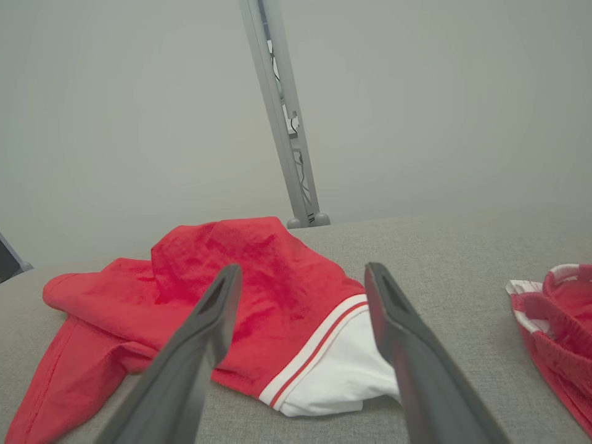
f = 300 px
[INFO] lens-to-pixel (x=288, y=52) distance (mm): 641
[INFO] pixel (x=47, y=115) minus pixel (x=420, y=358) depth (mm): 679
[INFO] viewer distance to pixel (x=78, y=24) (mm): 645
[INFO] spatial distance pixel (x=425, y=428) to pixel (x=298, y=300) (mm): 200
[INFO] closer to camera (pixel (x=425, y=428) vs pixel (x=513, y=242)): pixel (x=425, y=428)
